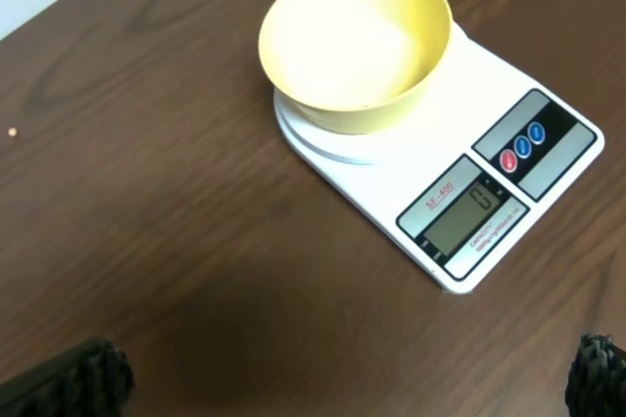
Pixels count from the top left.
From the end effector fingertips to the white scale located at (454, 178) it is 8.8 inches.
